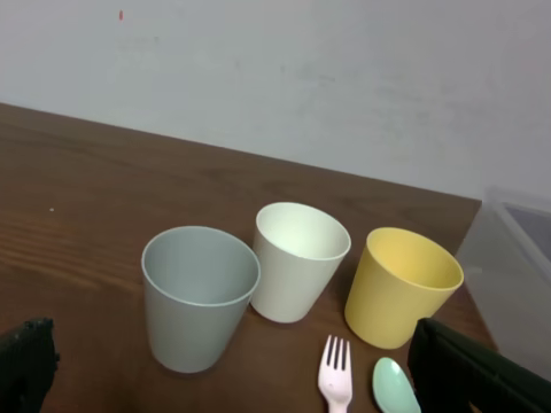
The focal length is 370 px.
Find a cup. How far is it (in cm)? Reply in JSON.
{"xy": [394, 302], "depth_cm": 28.4}
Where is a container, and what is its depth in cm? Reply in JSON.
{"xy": [525, 256], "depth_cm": 31.6}
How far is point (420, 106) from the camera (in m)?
0.550
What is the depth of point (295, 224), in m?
0.338
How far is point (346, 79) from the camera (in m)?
0.540
